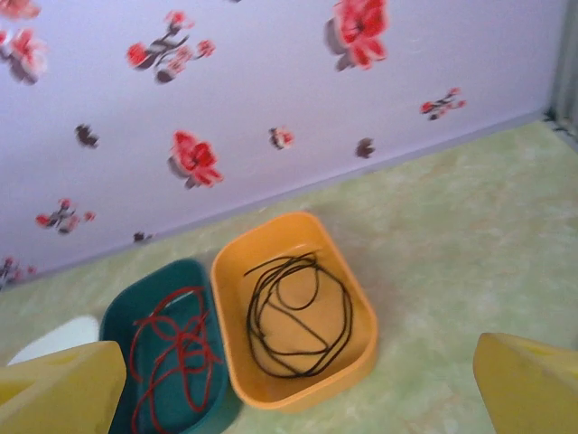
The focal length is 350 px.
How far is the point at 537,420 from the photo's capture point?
7.1cm

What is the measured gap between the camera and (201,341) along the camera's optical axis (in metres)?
0.48

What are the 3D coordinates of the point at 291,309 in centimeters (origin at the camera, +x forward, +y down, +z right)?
(46.7, 12.2, 0.0)

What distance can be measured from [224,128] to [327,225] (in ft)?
0.75

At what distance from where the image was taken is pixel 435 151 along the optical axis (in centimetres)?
59.1

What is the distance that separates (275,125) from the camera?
22.58 inches

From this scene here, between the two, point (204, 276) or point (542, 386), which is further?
point (204, 276)

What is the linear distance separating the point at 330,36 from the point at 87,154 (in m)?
0.44

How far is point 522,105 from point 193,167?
1.843 ft

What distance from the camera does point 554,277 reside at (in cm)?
38.0

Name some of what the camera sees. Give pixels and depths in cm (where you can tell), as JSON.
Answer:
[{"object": "teal bin", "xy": [113, 312], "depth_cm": 50.2}, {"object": "red cable", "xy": [181, 340]}, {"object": "black cable", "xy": [298, 316]}, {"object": "orange bin", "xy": [361, 362], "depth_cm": 32.9}]

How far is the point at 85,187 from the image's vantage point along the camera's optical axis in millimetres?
638

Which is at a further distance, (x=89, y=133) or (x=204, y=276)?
(x=89, y=133)

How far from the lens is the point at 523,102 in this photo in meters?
0.57

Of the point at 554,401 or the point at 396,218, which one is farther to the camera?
the point at 396,218

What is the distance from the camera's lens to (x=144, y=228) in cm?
71.4

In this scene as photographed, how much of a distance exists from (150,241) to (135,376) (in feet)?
0.98

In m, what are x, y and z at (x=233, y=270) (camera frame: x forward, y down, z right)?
(0.512, 0.077, -0.084)
